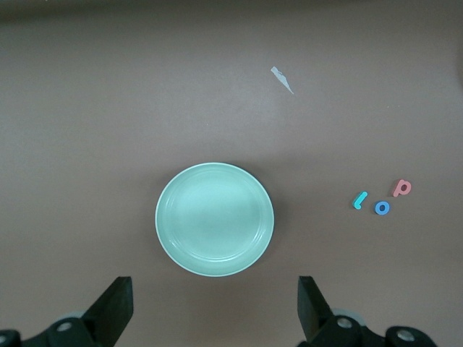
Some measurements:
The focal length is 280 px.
the green plate at (214, 211) measured width (metres) = 0.197
